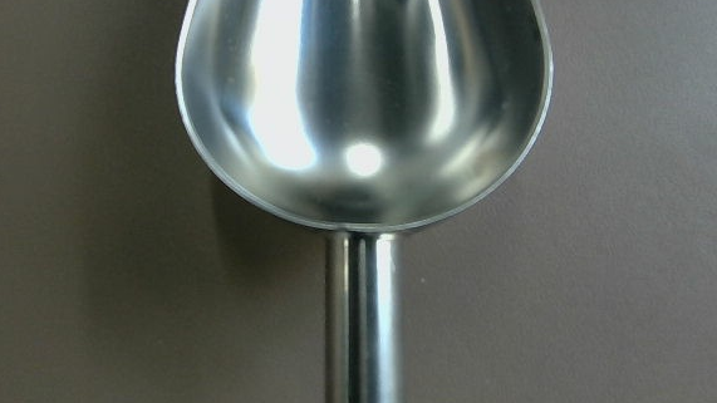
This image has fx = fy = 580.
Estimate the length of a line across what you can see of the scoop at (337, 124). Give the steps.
Physical size ≈ 9.4 cm
Edge pixels: (185, 124), (540, 124)
Size in pixels = 540 - 185 = 355 px
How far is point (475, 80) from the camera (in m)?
0.17
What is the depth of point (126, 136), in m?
0.19
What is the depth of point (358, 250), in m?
0.14
